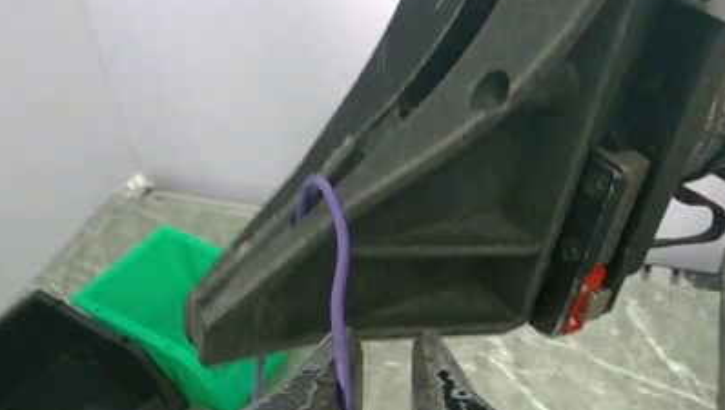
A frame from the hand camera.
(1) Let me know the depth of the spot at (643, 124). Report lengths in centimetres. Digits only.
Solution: 17.5
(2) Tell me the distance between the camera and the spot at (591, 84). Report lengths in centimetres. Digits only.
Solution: 16.1
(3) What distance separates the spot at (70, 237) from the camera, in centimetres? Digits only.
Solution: 92.1
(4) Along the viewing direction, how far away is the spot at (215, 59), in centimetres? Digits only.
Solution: 87.7
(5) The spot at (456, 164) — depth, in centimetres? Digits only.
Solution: 17.0
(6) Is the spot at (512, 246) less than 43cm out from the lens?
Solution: Yep
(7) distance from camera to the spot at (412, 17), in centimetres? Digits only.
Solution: 17.6
